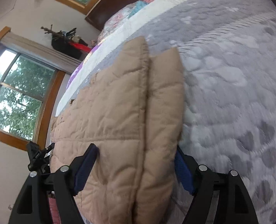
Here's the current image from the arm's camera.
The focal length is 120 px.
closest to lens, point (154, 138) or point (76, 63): point (154, 138)
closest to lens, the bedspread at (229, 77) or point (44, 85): the bedspread at (229, 77)
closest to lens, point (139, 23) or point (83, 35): point (139, 23)
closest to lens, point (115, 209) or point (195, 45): point (115, 209)
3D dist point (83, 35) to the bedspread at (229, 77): 308.4 cm
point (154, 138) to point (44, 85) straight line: 225.4 cm
